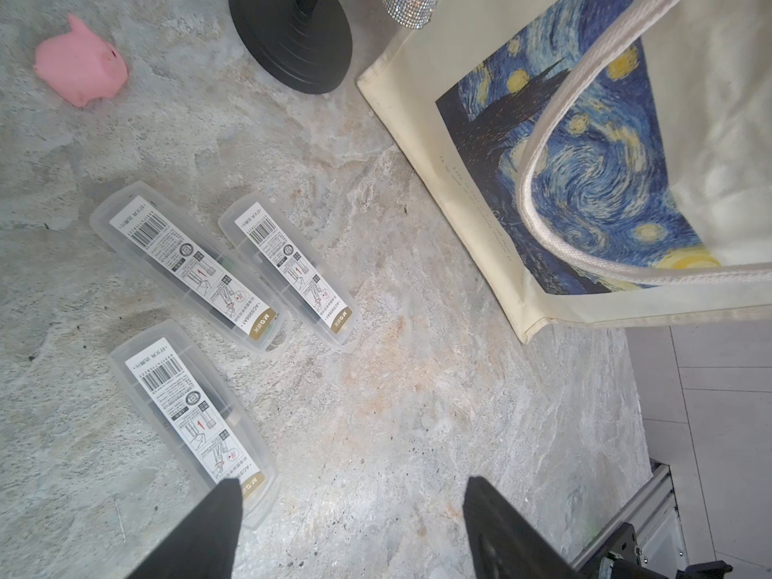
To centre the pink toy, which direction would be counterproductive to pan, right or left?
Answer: Right
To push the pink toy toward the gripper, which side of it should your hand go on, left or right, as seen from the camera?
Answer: Left
